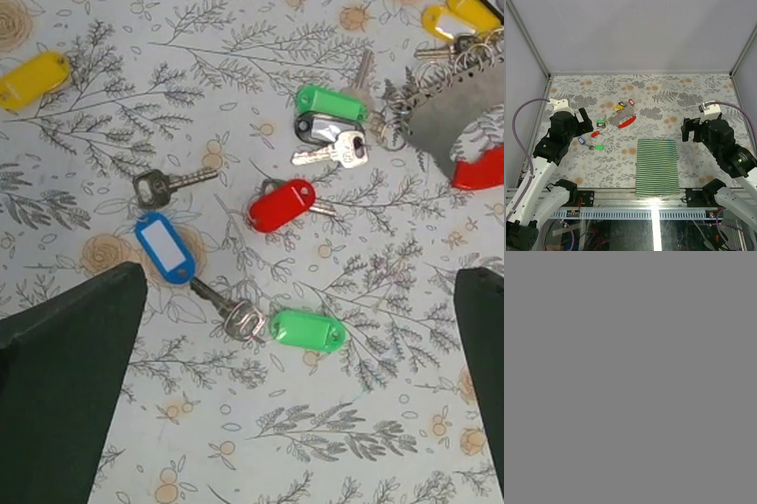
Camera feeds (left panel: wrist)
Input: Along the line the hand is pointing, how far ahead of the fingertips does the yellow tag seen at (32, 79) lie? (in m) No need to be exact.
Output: About 0.19 m
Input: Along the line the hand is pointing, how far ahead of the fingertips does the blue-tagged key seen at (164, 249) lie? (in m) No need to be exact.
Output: About 0.11 m
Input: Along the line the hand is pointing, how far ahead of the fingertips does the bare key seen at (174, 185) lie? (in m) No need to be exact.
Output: About 0.15 m
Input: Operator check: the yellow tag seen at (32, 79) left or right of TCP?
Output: Left
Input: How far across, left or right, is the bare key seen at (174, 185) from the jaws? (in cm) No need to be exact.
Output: 8 cm left
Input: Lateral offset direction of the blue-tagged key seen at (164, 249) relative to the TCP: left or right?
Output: Left
